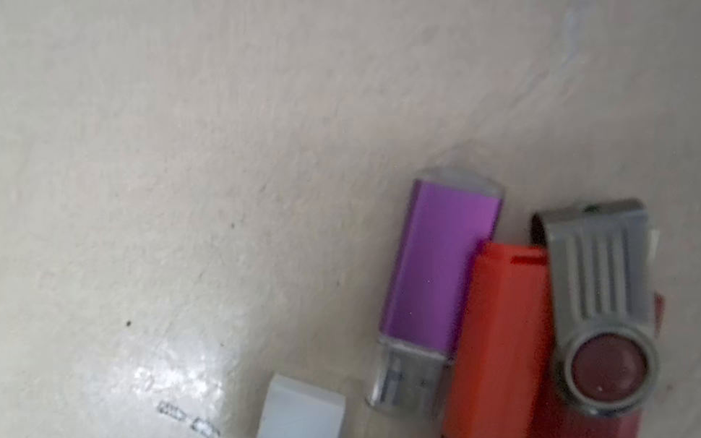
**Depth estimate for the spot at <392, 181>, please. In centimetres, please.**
10.9

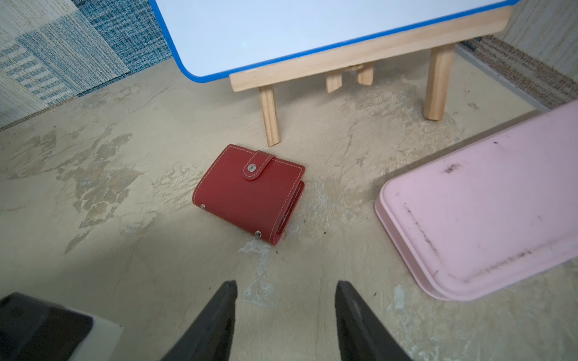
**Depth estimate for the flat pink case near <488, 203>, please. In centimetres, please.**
14.8

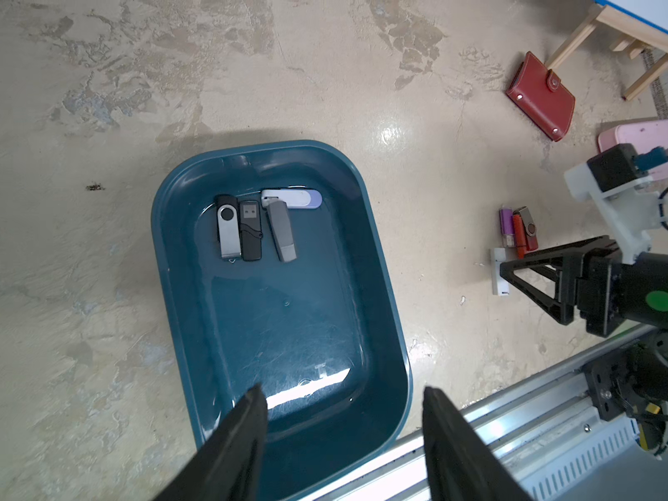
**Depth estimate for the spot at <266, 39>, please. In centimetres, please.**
30.0

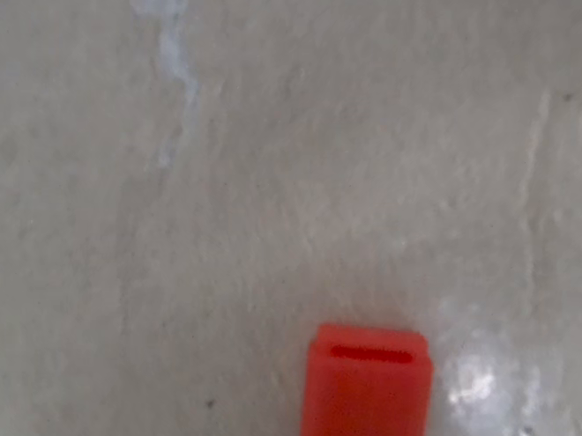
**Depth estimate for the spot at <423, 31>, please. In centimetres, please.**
7.6

